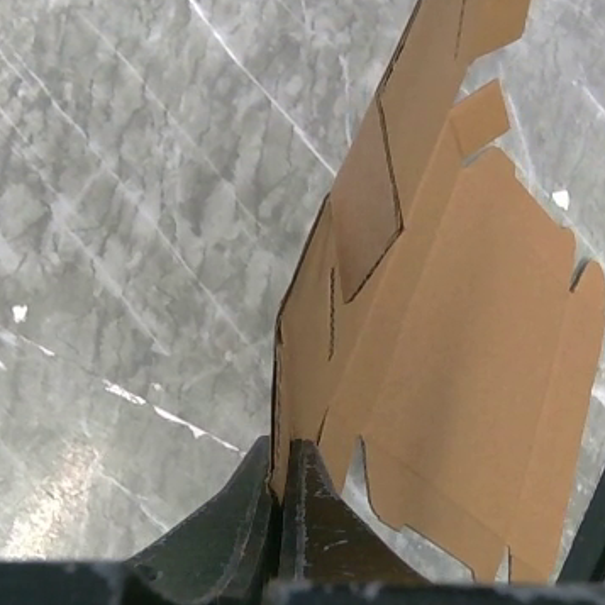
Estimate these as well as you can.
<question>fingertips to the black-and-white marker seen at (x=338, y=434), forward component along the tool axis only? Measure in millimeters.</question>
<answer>I don't see a black-and-white marker.</answer>
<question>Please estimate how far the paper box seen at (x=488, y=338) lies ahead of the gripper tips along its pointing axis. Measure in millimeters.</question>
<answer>Around 112 mm</answer>
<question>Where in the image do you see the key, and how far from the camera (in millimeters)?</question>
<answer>This photo doesn't show any key.</answer>
